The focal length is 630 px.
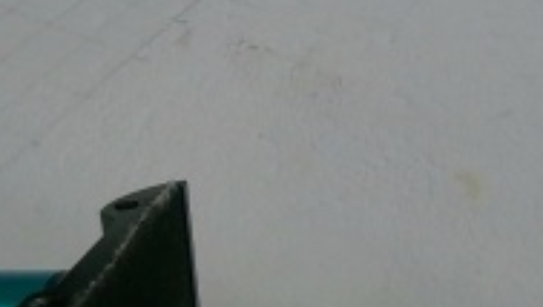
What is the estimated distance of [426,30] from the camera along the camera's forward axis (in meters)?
0.231

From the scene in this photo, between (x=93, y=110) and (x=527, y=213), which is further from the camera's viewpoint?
(x=93, y=110)

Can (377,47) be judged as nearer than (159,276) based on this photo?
No

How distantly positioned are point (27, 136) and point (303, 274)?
102 mm

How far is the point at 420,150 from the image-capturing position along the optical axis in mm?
191

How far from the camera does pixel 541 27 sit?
227mm

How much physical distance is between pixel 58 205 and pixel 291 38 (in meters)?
0.100

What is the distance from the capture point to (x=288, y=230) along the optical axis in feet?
0.572

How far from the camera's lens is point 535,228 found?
16.7cm

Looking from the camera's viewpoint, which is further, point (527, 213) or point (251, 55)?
point (251, 55)

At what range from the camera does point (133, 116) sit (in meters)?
0.210

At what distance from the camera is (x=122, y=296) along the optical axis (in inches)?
3.13

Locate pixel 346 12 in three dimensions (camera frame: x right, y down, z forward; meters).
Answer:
(0.029, -0.054, 0.241)

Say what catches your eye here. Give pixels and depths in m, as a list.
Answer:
- white mat (320, 67): 0.221 m

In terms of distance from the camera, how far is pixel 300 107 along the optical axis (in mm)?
207

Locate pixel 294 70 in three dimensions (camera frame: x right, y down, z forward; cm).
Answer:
(0.9, -2.9, 22.0)

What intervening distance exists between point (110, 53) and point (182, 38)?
1.01 inches

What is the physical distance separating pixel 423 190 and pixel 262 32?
92 mm
